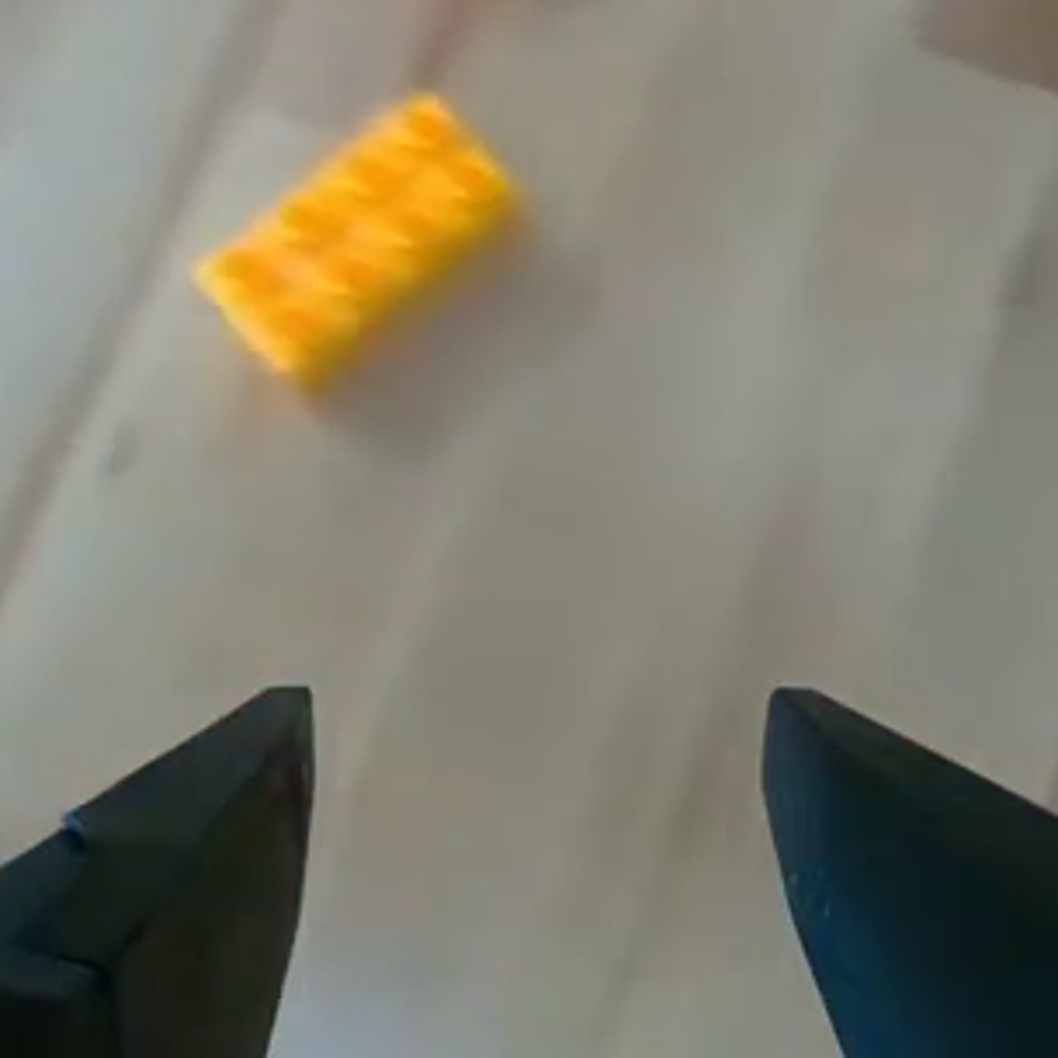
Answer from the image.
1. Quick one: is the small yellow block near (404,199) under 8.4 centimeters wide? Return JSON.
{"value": true}
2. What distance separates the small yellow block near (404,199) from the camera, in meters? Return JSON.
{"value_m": 0.237}
